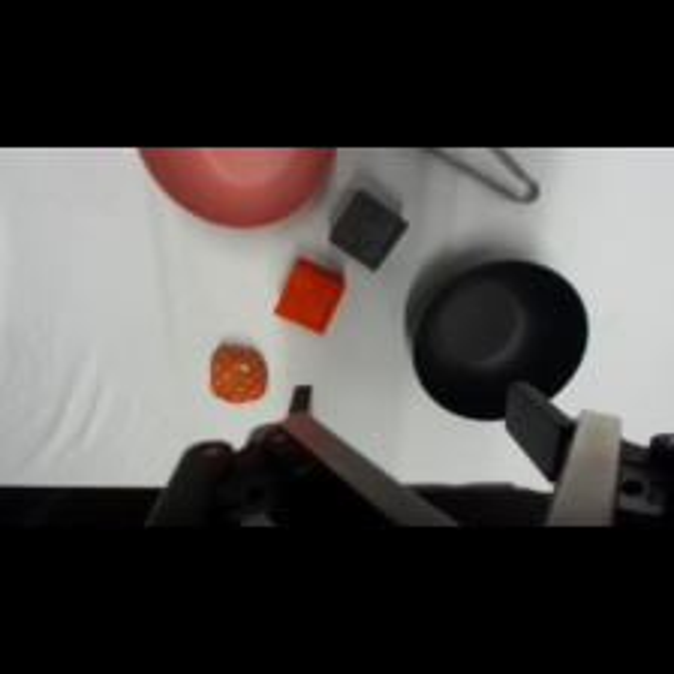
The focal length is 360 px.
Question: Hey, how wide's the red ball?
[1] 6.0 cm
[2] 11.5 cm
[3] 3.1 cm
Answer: [1]

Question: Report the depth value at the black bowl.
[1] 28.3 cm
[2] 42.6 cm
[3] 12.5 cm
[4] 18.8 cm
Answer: [2]

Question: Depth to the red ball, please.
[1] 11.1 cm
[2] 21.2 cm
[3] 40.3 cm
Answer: [3]

